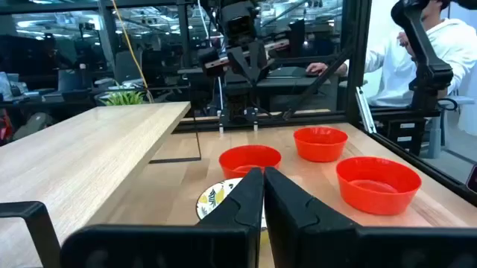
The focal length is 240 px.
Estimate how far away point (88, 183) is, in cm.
19.9
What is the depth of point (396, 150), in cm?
56.2
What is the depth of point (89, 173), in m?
0.22
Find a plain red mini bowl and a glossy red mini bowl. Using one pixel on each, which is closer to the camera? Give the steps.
Plain red mini bowl: pixel (380, 183), depth ≈ 42.6 cm
Glossy red mini bowl: pixel (320, 136), depth ≈ 60.8 cm
Compare the depths: 42.6 < 60.8
Closer: plain red mini bowl
